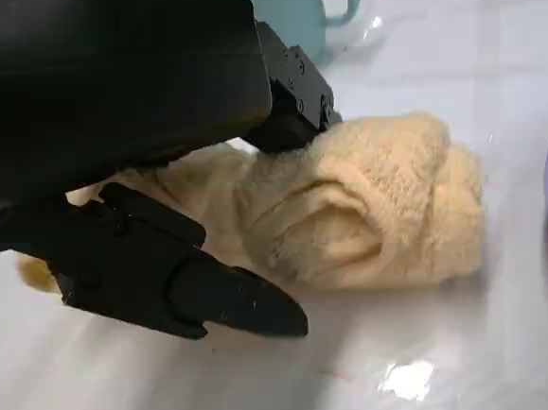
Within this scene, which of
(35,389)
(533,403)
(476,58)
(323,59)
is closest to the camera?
(533,403)

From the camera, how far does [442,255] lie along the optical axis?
0.393 ft

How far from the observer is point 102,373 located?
0.17m

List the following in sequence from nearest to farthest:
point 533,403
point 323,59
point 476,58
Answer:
point 533,403 < point 476,58 < point 323,59

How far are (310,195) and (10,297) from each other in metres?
0.21

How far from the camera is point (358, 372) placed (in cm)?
13.0

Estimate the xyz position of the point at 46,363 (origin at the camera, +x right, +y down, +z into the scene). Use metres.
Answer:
(-0.111, 0.078, 0.179)

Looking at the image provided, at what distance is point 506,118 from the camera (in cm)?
19.1

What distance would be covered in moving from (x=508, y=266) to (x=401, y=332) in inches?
1.89

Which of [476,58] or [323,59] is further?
[323,59]

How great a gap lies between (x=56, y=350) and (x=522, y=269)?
0.21 metres

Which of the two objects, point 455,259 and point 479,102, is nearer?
point 455,259

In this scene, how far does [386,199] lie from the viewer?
0.11 meters

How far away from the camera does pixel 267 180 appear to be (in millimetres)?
130

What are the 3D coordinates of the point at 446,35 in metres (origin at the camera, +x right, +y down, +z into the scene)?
(0.123, -0.122, 0.266)

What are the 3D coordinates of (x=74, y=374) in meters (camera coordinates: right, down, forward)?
(-0.092, 0.079, 0.170)

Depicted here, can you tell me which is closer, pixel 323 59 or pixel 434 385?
pixel 434 385

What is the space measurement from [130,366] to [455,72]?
24.6 centimetres

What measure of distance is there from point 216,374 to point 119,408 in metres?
0.04

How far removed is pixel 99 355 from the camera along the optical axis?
6.79 inches

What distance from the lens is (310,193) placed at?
120 millimetres

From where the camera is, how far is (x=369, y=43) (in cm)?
29.4

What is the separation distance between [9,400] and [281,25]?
0.26 metres
